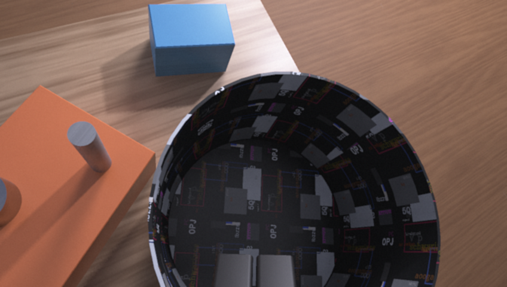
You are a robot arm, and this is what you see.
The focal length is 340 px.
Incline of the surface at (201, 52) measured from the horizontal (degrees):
90 deg
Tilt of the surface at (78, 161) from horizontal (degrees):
0 deg
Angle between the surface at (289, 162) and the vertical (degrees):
90 deg
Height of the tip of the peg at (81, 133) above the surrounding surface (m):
0.055 meters
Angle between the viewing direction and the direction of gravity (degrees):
23 deg
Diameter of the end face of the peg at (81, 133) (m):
0.012 meters
